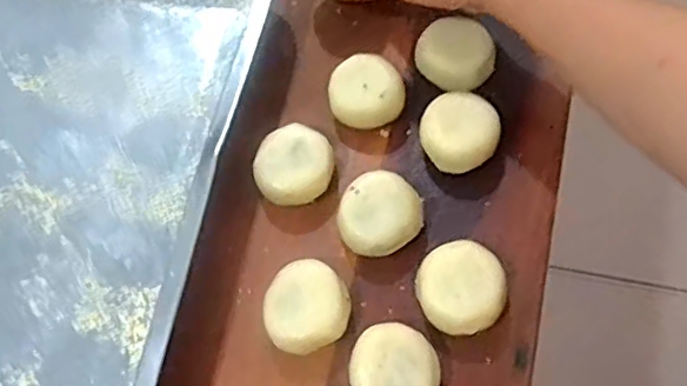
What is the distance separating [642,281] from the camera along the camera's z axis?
1076 millimetres

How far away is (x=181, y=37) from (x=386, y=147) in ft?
0.600

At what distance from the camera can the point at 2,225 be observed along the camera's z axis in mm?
476

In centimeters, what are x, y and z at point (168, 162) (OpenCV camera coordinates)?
(-12.5, -2.1, 48.8)

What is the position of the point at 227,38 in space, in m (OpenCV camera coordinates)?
(-0.088, -0.117, 0.518)

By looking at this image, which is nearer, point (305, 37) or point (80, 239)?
point (80, 239)

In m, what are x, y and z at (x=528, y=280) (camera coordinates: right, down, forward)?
(0.119, 0.056, 0.437)

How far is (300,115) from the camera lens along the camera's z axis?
50.7 centimetres

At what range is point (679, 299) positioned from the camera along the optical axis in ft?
3.458

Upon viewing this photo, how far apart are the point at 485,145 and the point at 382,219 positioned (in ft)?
0.291

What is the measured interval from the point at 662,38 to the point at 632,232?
0.768 m

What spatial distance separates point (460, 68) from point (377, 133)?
0.247ft

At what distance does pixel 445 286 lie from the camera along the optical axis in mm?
418

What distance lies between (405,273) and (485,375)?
81 millimetres

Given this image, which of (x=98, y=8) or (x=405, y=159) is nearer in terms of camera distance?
(x=405, y=159)

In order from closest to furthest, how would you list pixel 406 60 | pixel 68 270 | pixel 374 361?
pixel 374 361
pixel 68 270
pixel 406 60

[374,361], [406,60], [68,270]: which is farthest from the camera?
[406,60]

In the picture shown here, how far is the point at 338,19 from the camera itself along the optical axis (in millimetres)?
527

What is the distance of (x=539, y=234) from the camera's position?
0.450 metres

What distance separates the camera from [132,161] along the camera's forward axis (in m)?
0.494

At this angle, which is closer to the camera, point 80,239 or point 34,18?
point 80,239

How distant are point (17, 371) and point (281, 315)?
175mm

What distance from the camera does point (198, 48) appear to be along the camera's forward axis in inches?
20.54
